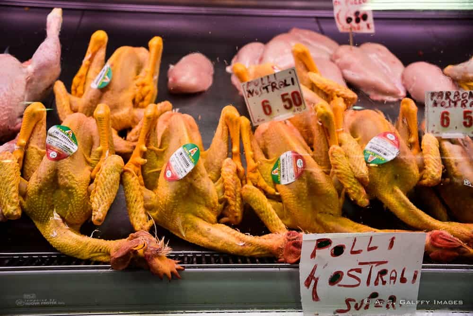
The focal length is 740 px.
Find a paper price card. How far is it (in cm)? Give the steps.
Location: (274, 97)
Opposite edges: (246, 104), (300, 90)
Span in pixels = √((300 - 246)² + (104 - 90)²) = 56 px
True span ≈ 10.3 cm
Depth = focal length × true span / span in pixels = 740 × 10.3 / 56 = 136.1 cm
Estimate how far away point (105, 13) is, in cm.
154.2
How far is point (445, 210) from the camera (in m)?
1.448
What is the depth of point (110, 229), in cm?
140.7
